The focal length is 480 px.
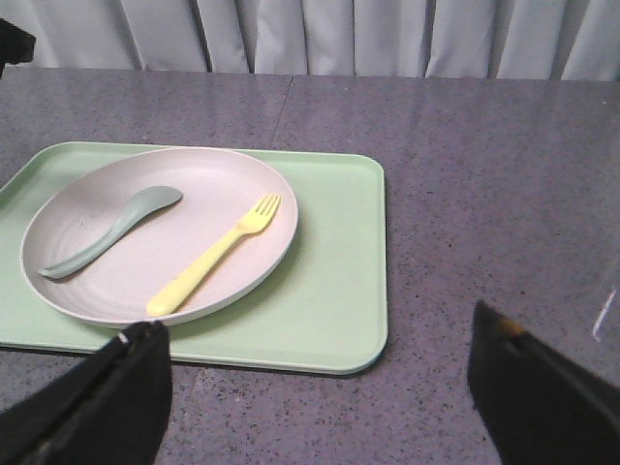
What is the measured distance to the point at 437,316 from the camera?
0.357 metres

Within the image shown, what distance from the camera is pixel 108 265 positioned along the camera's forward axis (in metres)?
0.394

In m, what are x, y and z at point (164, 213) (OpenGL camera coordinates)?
(-0.133, 0.007, -0.444)

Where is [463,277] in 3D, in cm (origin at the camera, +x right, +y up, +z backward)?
(12.7, -4.5, -38.7)

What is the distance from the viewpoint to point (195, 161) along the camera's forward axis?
1.596ft

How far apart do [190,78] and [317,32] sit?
0.634 feet

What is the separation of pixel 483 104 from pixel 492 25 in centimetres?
11.0

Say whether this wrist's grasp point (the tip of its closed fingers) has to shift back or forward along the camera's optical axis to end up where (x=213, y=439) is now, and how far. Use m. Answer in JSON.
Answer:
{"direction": "forward", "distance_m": 0.173}

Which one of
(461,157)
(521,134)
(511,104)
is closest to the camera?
(461,157)

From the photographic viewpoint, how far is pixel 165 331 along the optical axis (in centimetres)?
11.5

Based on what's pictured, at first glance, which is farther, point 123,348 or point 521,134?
point 521,134

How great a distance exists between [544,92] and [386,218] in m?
0.356

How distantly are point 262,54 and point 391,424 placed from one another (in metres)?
0.561

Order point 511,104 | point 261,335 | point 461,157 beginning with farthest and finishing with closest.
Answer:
point 511,104, point 461,157, point 261,335

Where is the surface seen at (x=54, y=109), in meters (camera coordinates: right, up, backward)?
(-0.324, 0.143, -0.619)

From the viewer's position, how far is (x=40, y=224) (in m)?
0.402

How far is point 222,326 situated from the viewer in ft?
1.146

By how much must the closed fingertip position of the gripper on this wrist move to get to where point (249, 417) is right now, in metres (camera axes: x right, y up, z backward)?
(-0.039, -0.090, -0.183)

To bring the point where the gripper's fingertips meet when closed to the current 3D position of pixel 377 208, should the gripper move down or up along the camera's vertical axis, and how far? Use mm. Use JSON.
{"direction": "up", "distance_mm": 44}

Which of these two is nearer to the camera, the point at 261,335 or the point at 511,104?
the point at 261,335

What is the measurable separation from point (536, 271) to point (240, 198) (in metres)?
0.267

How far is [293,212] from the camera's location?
1.332ft

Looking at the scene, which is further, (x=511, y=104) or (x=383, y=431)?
(x=511, y=104)

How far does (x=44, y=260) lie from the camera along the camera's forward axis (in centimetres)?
38.4

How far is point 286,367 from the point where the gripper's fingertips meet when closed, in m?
0.212

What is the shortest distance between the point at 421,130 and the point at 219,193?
0.851ft

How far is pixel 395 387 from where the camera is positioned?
0.314 meters
